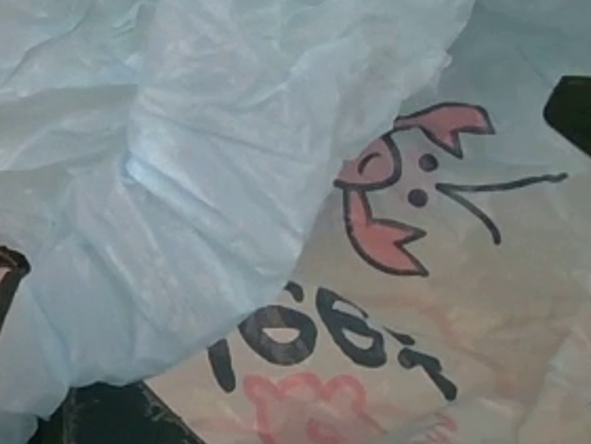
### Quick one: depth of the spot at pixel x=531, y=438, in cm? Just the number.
29.8

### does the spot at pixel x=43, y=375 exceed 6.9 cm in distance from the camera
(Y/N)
Y

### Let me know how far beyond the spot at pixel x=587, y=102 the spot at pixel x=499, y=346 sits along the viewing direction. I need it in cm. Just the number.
10.1

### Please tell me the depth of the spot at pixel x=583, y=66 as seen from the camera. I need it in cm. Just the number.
28.7

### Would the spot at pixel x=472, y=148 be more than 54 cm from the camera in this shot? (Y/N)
N

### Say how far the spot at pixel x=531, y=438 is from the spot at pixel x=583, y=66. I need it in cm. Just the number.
11.2

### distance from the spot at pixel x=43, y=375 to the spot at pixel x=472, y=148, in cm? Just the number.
20.4

